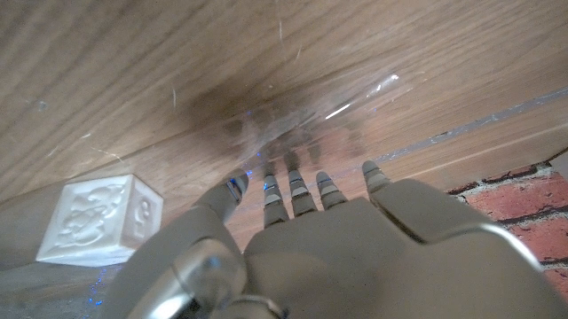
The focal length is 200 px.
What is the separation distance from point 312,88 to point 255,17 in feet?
0.171

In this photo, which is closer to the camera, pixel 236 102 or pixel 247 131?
pixel 236 102

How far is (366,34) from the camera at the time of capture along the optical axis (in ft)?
0.337

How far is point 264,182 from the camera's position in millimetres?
188

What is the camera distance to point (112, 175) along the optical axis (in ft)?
0.518

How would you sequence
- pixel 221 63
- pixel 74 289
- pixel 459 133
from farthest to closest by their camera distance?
pixel 74 289, pixel 459 133, pixel 221 63

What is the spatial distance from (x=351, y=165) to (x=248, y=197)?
126 mm

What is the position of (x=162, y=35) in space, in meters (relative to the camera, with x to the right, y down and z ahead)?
(-0.051, -0.051, 0.086)

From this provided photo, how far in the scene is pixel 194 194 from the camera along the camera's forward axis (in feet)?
0.699

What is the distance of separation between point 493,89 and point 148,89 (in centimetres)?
25.2

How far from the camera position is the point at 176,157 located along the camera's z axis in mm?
155

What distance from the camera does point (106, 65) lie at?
0.091m

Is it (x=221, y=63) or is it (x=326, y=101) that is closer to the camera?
(x=221, y=63)

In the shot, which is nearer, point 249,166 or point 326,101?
point 326,101

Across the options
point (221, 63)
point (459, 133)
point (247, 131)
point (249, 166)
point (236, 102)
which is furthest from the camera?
point (459, 133)

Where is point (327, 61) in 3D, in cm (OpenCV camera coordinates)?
(2.7, -5.3, 11.1)

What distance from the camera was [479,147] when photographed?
0.258 m

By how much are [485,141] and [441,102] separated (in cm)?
14.8

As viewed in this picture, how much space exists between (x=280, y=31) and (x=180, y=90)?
0.061 meters

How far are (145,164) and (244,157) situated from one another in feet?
0.251

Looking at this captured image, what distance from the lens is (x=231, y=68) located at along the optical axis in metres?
0.104

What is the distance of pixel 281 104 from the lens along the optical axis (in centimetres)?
13.0

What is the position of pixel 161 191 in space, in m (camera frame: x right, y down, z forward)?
(-0.117, 0.025, 0.195)
